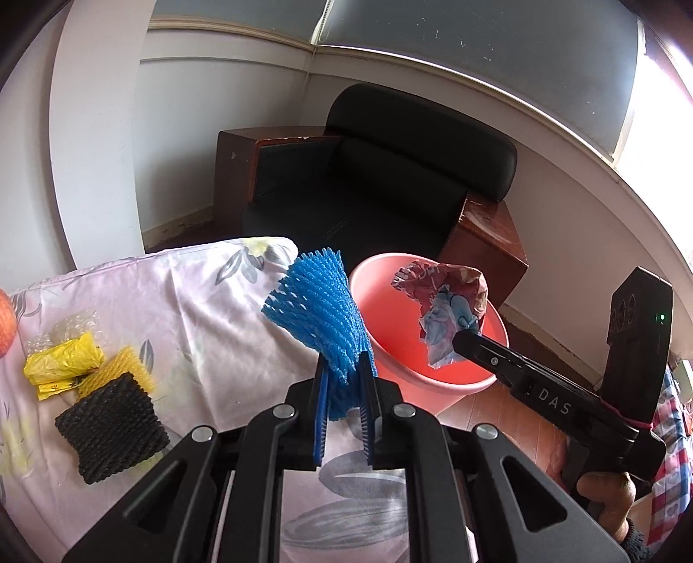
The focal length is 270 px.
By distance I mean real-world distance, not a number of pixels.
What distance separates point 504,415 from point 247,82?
69.74 inches

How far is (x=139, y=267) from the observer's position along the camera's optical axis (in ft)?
0.841

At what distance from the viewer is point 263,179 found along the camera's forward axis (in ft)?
2.331

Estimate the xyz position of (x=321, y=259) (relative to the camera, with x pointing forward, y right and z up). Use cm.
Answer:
(14.6, -1.3, 1.9)

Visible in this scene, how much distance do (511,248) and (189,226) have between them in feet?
4.170

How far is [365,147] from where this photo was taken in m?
0.941

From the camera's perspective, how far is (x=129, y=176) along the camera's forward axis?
0.548 meters

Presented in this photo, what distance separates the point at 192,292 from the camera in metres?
0.269

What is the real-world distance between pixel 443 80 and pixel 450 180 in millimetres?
492

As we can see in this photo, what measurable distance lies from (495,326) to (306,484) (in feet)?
1.003

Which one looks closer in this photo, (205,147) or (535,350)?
(205,147)

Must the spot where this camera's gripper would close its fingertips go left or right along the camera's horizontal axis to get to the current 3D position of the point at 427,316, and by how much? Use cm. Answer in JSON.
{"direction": "right", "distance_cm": 6.4}

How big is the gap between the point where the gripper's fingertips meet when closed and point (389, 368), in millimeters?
118

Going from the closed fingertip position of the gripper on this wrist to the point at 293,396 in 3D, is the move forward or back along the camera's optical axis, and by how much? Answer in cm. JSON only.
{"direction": "back", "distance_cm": 4.2}

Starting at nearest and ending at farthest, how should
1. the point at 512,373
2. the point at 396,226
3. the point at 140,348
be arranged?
the point at 512,373 → the point at 140,348 → the point at 396,226

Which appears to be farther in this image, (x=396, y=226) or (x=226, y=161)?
(x=396, y=226)

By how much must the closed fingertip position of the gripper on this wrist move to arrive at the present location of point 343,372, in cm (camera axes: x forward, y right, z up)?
(-2.2, 0.0, 0.2)

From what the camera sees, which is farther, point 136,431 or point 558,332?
point 558,332

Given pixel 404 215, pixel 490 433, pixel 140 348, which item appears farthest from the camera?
pixel 404 215

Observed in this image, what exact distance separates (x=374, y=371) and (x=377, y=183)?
3.137ft

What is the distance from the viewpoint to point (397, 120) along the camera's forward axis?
0.879 metres

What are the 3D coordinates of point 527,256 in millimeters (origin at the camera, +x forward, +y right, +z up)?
(1042, 869, 180)

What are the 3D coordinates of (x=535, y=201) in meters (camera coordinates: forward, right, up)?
(0.893, 0.835, 0.404)

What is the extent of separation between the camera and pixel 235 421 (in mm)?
192

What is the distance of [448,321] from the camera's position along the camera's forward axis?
0.186 meters

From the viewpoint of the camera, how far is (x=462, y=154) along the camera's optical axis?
2.720ft

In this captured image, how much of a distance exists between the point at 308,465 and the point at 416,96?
129.7 centimetres
